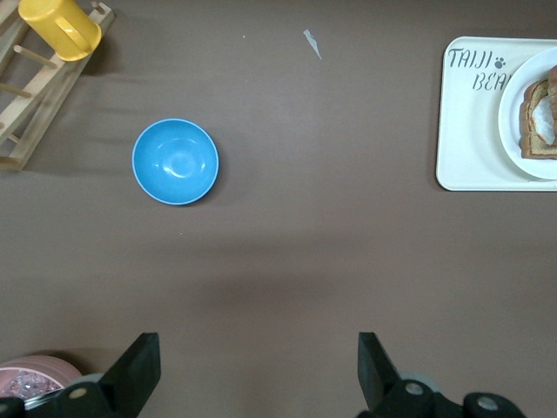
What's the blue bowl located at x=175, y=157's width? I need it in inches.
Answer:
About 5.2 in.
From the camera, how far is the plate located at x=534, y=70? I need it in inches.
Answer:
That's 23.2 in.
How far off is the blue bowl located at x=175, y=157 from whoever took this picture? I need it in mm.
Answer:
I'd estimate 567 mm.
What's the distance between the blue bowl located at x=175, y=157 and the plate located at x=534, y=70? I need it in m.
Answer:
Roughly 0.645 m.
